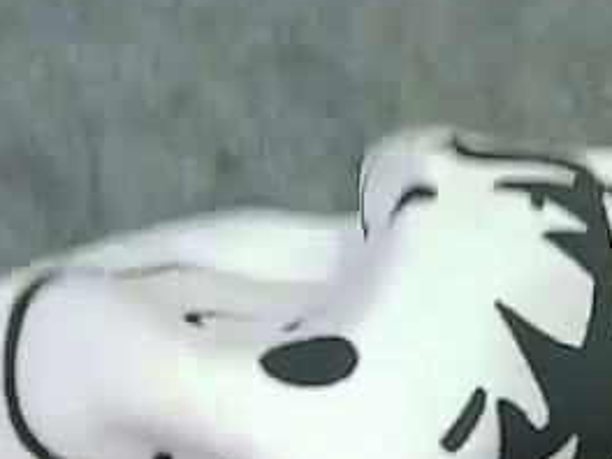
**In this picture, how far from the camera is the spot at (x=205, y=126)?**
It's 23.8 cm away.

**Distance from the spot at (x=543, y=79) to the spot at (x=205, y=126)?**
Straight line: 7.6 cm.

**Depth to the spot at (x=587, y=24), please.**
Maybe 24.0 cm.

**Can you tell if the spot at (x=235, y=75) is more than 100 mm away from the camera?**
Yes

